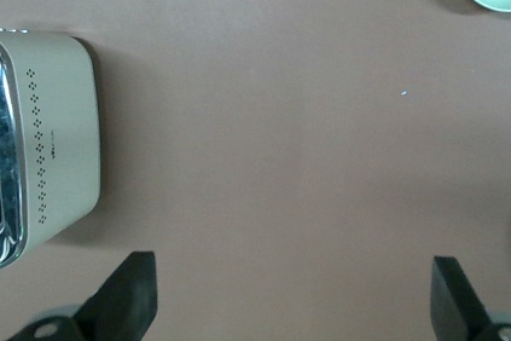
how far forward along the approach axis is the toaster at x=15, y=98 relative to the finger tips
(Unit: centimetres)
Approximately 30.4 centimetres.
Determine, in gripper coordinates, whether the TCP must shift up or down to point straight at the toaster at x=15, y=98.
Move the gripper up.
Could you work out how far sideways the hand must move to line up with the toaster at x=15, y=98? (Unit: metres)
Looks like 0.299 metres to the left.
